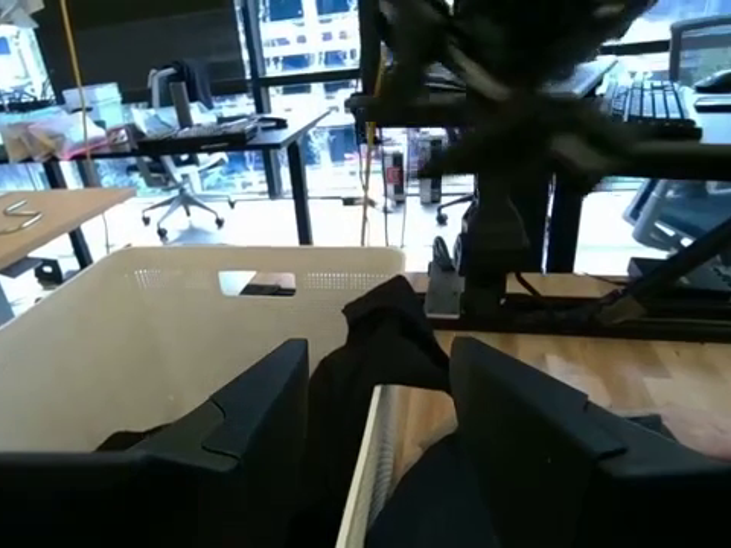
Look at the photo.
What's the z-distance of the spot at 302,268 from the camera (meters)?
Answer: 0.458
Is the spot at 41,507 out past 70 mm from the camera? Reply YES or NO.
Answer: NO
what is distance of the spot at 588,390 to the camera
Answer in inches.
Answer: 24.1
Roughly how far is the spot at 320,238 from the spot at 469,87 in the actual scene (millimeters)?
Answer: 2771
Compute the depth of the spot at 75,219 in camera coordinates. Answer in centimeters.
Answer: 117.3
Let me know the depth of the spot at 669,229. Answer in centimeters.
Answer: 203.0
